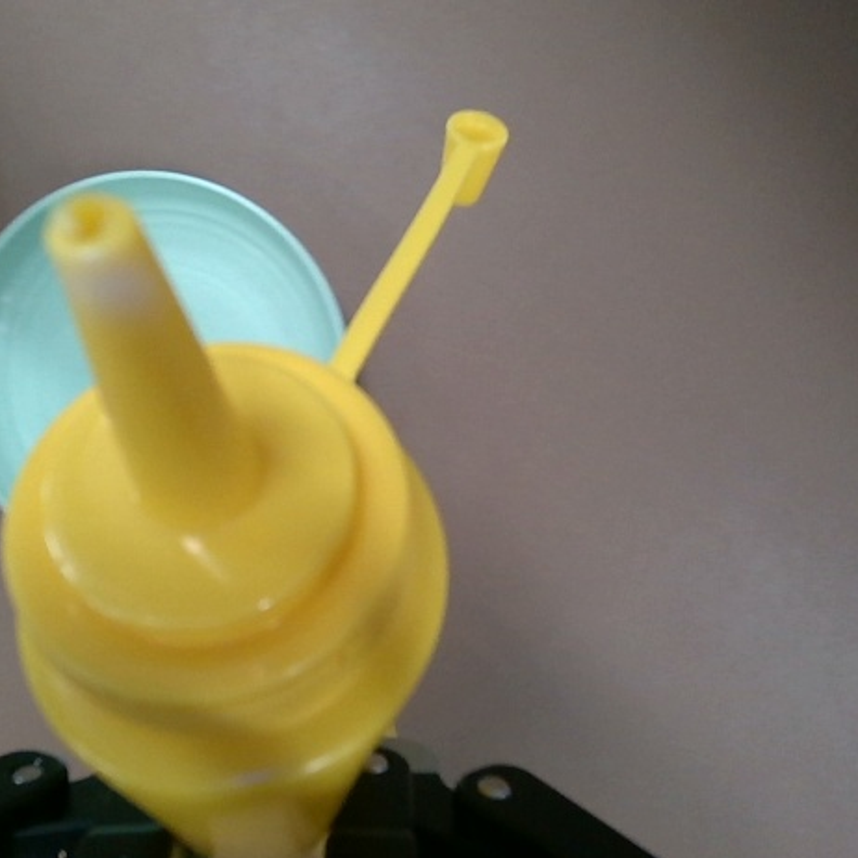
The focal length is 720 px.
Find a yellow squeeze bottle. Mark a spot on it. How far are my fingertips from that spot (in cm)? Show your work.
Where the fingertips would meet: pixel (299, 710), depth ~ 16.4 cm
Yellow squeeze bottle: pixel (223, 543), depth ~ 6.7 cm
Ahead = object depth - fingertip depth = 6.7 - 16.4 = -9.7 cm
Right of the fingertips ~ -0.1 cm
Down from the fingertips ~ -5.1 cm
Distance = sqrt(ahead**2 + right**2 + down**2) = sqrt((-9.7)**2 + (-0.1)**2 + (-5.1)**2) = 11.0 cm
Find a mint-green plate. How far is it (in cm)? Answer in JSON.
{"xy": [249, 283], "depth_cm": 35.4}
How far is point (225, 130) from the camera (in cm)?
35.2
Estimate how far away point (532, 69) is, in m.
0.34
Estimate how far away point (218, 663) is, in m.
0.07
